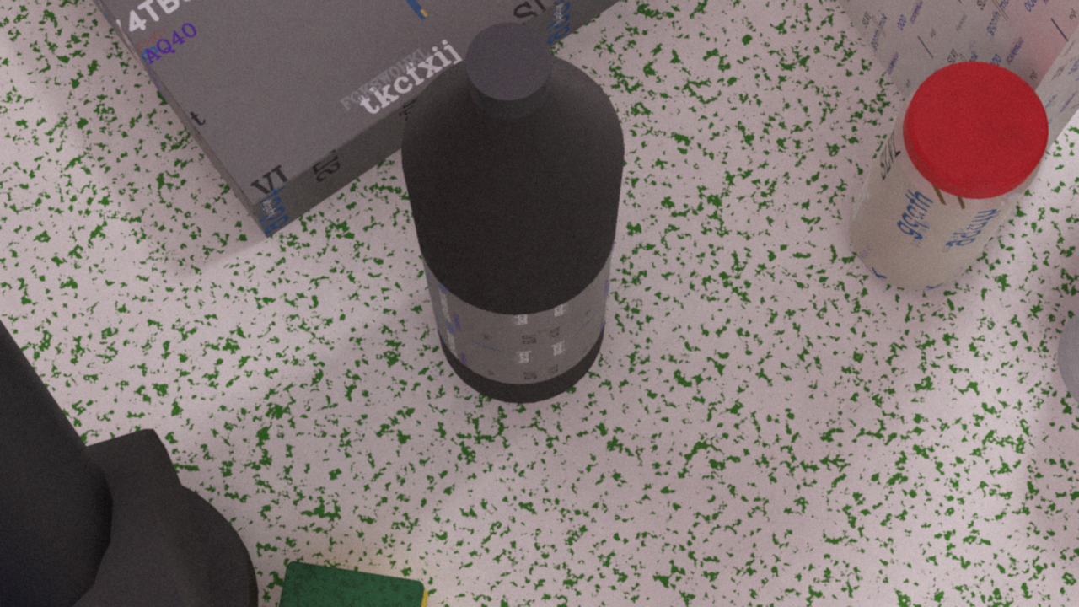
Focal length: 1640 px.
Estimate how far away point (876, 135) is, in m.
0.90
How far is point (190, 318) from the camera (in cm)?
87.0
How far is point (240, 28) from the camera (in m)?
0.87
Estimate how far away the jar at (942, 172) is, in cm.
77.4
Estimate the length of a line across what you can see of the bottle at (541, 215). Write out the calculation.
Real span ≈ 8.6 cm
Endpoints: (410, 201), (615, 224)
Apparent span = √((615 − 410)² + (224 − 201)²) = 206 px
